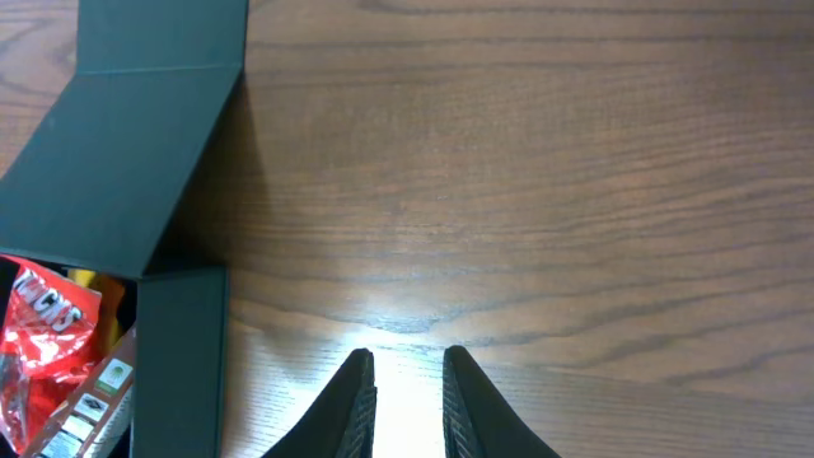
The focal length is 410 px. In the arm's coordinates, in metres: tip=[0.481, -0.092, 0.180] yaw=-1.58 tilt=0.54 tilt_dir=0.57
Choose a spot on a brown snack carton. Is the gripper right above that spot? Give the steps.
Brown snack carton: pixel (89, 421)
Going straight down, the gripper lands at: (492, 283)
Offset right in the picture ≈ -0.245 m
Offset up in the picture ≈ -0.091 m
Picture right, in the arm's axes = (cos(yaw), sin(yaw)) = (cos(-1.58), sin(-1.58)) = (-0.009, -1.000)
Picture up, in the arm's axes = (-sin(yaw), cos(yaw)) = (1.000, -0.009)
Move = offset right × picture right + offset up × picture up = -0.245 × (-0.009, -1.000) + (-0.091) × (1.000, -0.009) = (-0.089, 0.246) m
New position = tip + move = (0.481, -0.092) + (-0.089, 0.246) = (0.392, 0.154) m
Distance to move = √((-0.089)² + 0.246²) = 0.262 m
Lined up (within 0.02 m)? 0.262 ≥ 0.02, so no
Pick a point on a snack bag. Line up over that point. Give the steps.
Snack bag: pixel (48, 355)
Going straight down, the gripper lands at: (492, 283)
Offset right in the picture ≈ -0.316 m
Offset up in the picture ≈ -0.061 m
Picture right, in the arm's axes = (cos(yaw), sin(yaw)) = (cos(-1.58), sin(-1.58)) = (-0.009, -1.000)
Picture up, in the arm's axes = (-sin(yaw), cos(yaw)) = (1.000, -0.009)
Move = offset right × picture right + offset up × picture up = -0.316 × (-0.009, -1.000) + (-0.061) × (1.000, -0.009) = (-0.058, 0.317) m
New position = tip + move = (0.481, -0.092) + (-0.058, 0.317) = (0.423, 0.225) m
Distance to move = √((-0.058)² + 0.317²) = 0.322 m
Already lined up (within 0.02 m)? 0.322 ≥ 0.02, so no
